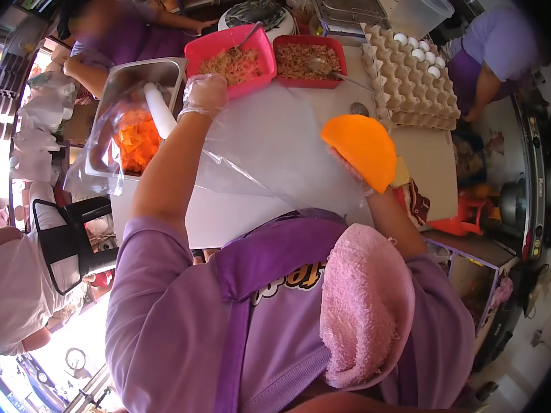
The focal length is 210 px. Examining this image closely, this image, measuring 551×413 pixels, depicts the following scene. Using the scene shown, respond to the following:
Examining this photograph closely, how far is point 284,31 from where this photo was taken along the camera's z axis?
544 millimetres

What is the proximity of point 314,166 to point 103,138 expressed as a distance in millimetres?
548

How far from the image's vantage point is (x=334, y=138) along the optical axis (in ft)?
1.45

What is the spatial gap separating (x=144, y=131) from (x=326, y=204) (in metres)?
0.47

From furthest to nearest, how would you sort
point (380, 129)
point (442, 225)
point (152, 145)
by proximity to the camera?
point (442, 225)
point (152, 145)
point (380, 129)

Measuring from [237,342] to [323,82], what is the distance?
595mm

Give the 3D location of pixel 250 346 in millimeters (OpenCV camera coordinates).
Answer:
(-18, 111, 141)

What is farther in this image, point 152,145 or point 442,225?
point 442,225

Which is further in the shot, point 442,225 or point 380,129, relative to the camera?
point 442,225

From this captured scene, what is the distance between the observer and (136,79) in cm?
44.9

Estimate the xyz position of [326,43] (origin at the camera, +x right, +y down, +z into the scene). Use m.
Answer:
(0.157, -0.482, 0.476)

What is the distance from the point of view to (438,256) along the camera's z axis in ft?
3.66

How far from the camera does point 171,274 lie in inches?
8.40

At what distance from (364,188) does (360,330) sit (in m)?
0.38

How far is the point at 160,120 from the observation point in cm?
35.2

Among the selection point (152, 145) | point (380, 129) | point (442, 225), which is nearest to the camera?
point (380, 129)

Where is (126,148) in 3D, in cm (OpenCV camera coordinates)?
(-34.1, -13.7, 38.7)

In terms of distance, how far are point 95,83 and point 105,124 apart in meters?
0.30

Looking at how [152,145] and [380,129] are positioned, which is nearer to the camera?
[380,129]

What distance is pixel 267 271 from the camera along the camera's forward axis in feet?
0.66

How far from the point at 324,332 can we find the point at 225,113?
51.1 cm

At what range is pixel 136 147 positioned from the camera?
397mm

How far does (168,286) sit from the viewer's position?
0.20 m
